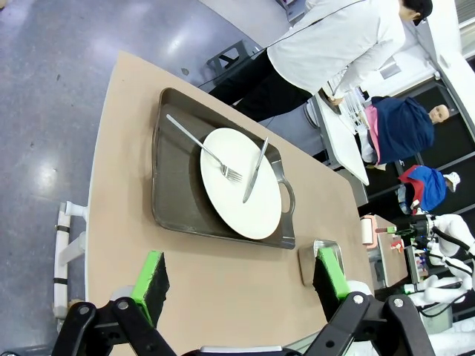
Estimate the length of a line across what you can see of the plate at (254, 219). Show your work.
Physical size ~ 25.1 cm
Opposite edges: (214, 130), (267, 236)
Size in the image = sqrt((267 - 214)**2 + (236 - 130)**2) = 119 px
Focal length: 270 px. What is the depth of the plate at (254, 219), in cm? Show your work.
Distance from the camera = focal length * physical size / size in the image = 270 * 25.1 / 119 = 56.9 cm
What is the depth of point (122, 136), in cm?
41.4
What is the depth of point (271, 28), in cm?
343.4
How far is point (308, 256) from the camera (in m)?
0.648
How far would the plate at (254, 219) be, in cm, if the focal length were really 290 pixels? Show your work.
Distance from the camera = focal length * physical size / size in the image = 290 * 25.1 / 119 = 61.2 cm
